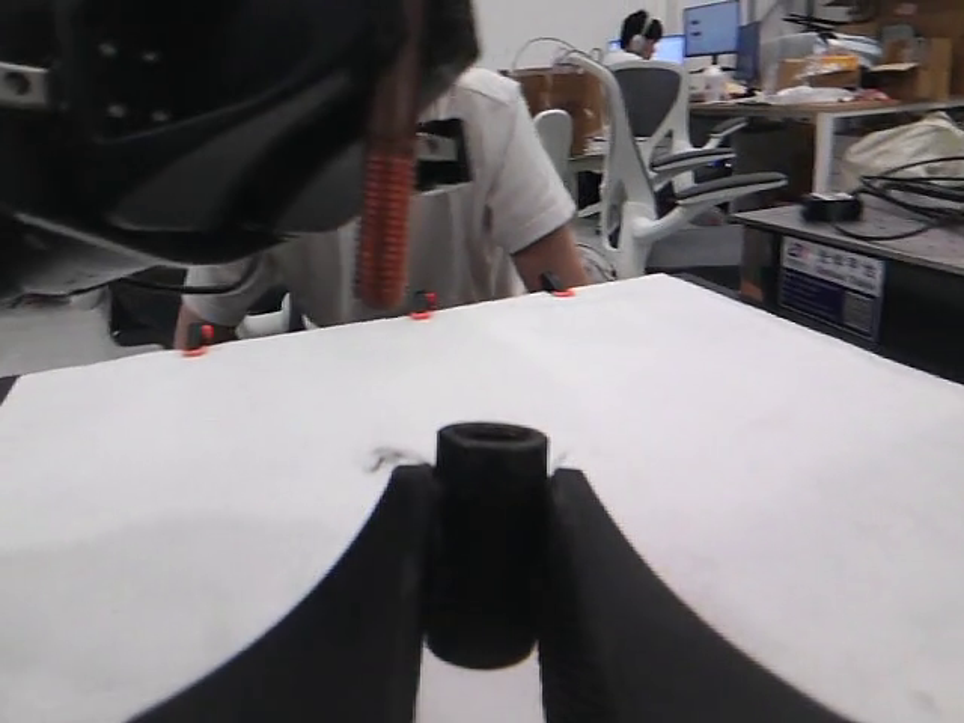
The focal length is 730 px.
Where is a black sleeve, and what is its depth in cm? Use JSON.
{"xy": [487, 543], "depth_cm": 10.3}
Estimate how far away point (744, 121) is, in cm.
315.3
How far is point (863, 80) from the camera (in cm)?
283.4
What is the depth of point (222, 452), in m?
0.440
